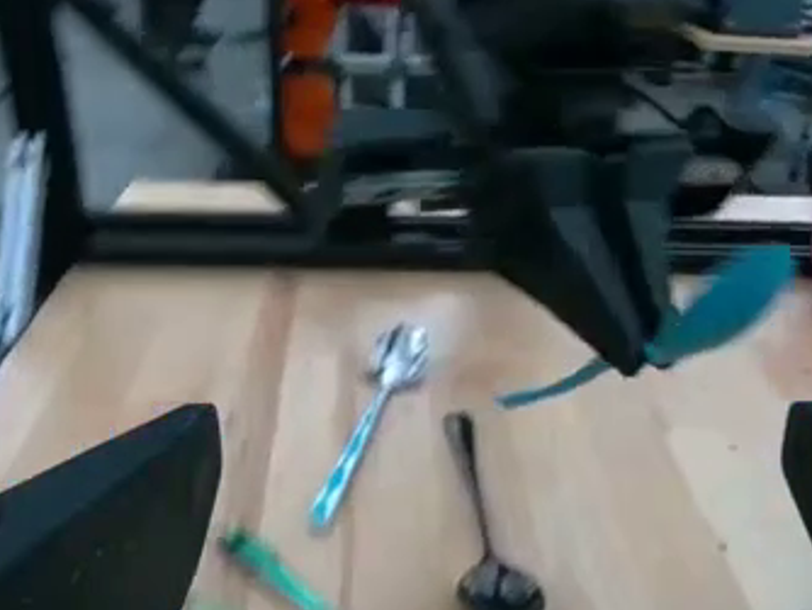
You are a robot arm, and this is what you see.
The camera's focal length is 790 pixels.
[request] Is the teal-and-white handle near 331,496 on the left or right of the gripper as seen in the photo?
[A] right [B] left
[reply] B
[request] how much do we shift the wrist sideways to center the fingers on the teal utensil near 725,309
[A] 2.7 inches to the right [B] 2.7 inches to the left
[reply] A
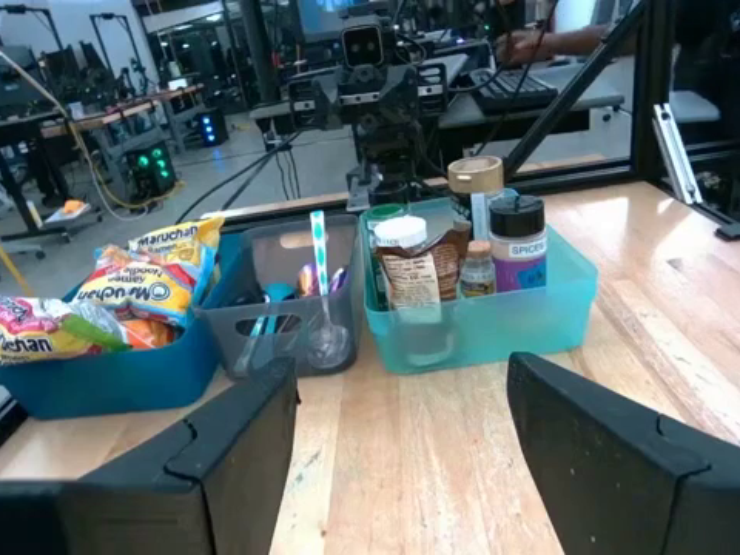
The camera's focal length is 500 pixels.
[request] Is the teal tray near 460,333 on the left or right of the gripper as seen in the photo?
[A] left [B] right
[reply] B
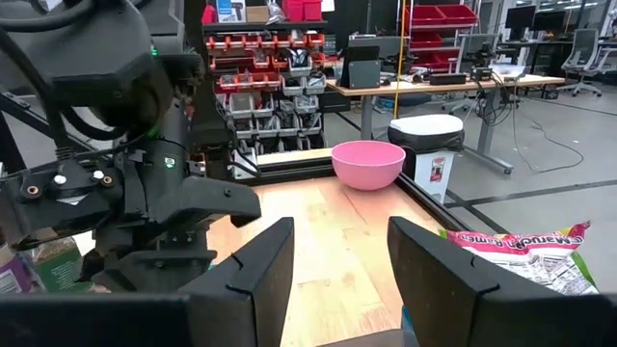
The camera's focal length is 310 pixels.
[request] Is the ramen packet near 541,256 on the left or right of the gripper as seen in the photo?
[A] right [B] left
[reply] A
